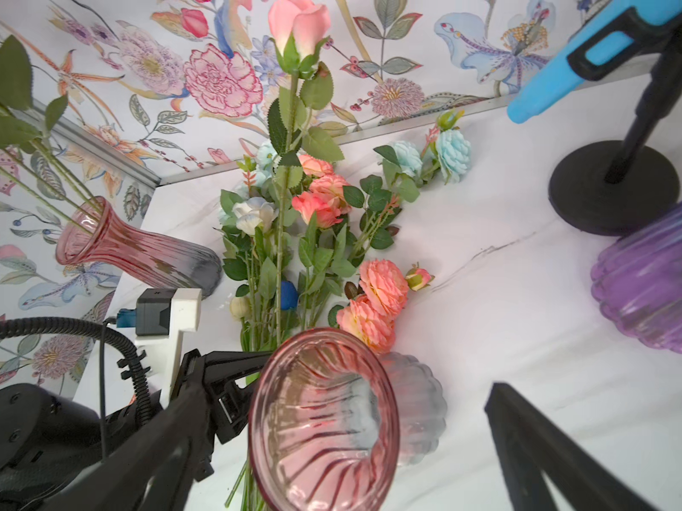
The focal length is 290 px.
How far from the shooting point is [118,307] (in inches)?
26.91

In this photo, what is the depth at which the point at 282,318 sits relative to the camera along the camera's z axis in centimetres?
44.8

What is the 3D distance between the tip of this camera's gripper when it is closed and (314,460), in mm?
119

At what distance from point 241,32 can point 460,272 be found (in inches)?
17.58

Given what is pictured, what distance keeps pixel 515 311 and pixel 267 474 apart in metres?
0.297

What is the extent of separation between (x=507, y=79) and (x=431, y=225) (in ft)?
0.802

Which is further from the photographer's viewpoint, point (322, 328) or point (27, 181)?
point (27, 181)

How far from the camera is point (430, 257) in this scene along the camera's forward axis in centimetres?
39.2

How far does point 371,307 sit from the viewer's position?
348 millimetres

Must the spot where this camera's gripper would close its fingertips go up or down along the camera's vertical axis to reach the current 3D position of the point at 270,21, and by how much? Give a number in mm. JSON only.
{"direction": "up", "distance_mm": 246}

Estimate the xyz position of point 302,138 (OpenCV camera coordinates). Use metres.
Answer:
(-0.038, -0.109, 0.281)

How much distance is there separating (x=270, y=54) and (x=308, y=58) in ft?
0.748

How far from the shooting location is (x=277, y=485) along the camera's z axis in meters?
0.170

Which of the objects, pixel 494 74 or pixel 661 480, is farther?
pixel 494 74

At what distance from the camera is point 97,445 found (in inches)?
8.73

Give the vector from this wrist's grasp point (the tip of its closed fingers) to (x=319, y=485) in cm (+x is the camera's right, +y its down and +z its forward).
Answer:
(-1.5, 7.9, 7.6)

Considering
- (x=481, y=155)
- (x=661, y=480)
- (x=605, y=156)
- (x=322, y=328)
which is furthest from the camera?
(x=481, y=155)

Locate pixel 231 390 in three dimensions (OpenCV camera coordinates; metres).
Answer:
(-0.099, 0.114, 0.265)

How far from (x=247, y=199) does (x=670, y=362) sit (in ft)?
1.826

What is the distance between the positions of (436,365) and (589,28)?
0.323 meters

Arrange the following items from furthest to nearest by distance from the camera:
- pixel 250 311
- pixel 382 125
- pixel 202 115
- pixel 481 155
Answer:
pixel 202 115 → pixel 382 125 → pixel 250 311 → pixel 481 155

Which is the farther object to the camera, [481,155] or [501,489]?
[481,155]

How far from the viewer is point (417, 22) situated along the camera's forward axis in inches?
14.53

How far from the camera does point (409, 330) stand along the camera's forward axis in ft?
1.223

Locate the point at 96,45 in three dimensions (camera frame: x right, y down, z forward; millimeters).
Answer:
(-403, -325, 467)

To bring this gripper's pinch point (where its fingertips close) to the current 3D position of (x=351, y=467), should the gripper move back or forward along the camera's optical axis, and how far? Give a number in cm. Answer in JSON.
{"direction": "forward", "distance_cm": 8.5}

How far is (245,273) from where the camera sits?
0.491 meters
